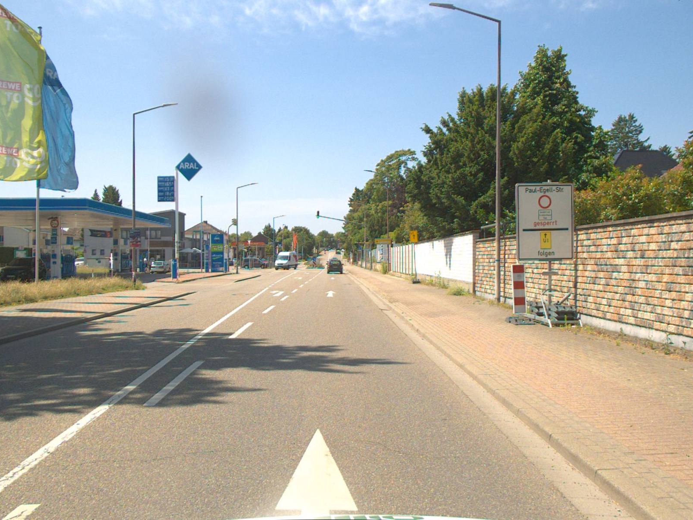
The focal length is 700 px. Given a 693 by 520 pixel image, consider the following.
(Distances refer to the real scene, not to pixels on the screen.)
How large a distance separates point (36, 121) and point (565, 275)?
58.7ft

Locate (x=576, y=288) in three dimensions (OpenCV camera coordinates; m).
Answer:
(5.06, 0.60, 15.50)

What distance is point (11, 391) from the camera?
318 inches

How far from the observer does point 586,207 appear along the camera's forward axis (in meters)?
17.5

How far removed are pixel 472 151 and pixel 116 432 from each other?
25.6 metres

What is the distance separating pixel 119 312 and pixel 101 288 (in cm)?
1077

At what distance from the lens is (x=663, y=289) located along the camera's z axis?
37.7ft

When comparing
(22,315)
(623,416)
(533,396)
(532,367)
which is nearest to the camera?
(623,416)

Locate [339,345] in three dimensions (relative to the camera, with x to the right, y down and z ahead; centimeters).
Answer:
(-13, 143, 1236)

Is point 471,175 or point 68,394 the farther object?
point 471,175

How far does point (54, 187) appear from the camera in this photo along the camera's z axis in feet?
90.7

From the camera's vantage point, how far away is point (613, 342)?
11702 millimetres

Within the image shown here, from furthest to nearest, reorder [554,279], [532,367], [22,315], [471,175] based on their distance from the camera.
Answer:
[471,175] > [22,315] > [554,279] > [532,367]

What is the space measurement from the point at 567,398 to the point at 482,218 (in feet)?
68.3

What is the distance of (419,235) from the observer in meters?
42.8

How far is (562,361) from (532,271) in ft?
30.9

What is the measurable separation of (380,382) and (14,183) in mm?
19353

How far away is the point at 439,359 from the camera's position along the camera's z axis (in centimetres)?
1090

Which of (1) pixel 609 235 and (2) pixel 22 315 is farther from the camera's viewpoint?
(2) pixel 22 315

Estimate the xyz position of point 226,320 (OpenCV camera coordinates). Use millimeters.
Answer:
(-2952, 1428, 17139)

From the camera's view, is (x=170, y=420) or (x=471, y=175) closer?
(x=170, y=420)

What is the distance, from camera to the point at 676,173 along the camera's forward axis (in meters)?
12.1

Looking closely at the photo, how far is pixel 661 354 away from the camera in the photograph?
1024 cm
